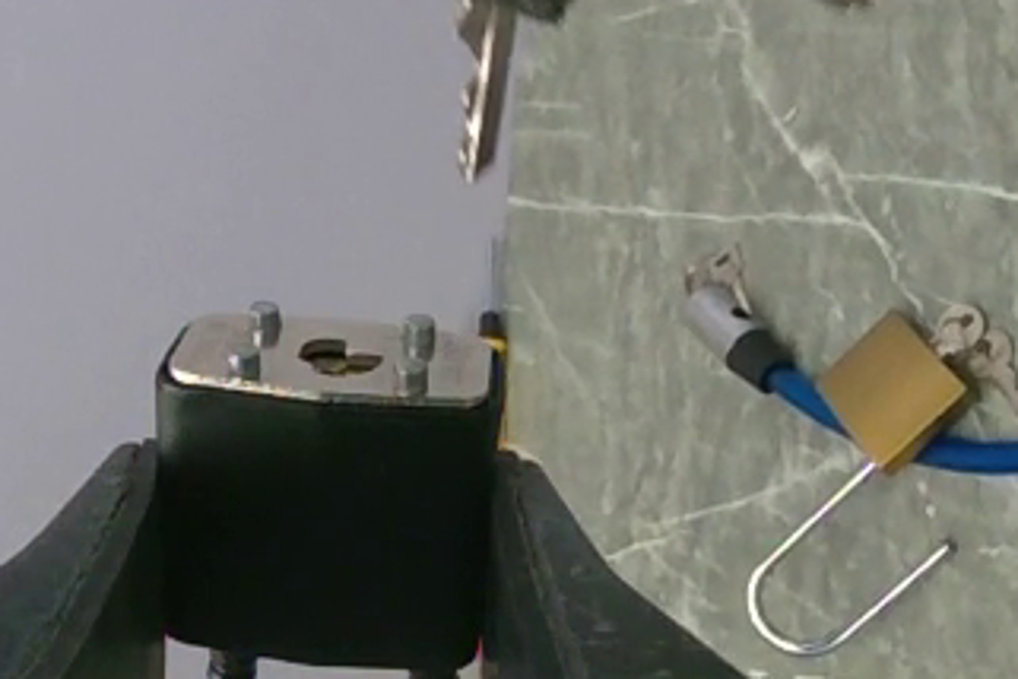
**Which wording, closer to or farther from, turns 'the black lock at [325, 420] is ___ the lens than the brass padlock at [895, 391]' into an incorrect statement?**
farther from

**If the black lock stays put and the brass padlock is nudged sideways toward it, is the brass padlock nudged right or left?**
left

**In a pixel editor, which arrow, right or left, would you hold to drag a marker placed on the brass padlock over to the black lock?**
left

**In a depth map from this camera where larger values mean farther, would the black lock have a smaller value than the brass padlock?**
yes

